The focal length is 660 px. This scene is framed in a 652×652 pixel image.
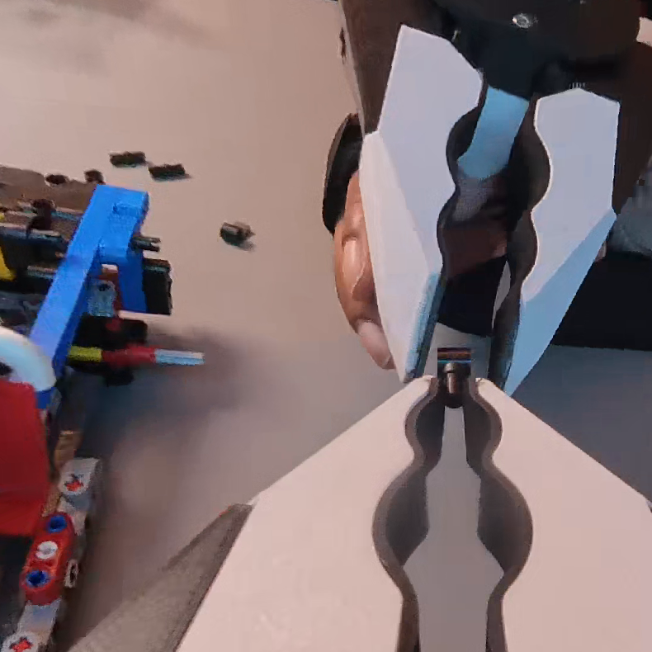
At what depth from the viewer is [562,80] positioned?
201 millimetres

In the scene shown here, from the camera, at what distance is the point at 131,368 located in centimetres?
25.0

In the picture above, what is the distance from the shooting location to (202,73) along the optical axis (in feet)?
1.52

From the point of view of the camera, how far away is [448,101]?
0.611 ft

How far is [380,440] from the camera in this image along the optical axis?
0.11m

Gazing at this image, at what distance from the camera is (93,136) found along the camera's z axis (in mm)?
388

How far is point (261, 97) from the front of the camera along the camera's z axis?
45.2 cm

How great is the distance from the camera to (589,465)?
97mm

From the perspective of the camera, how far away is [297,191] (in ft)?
1.22
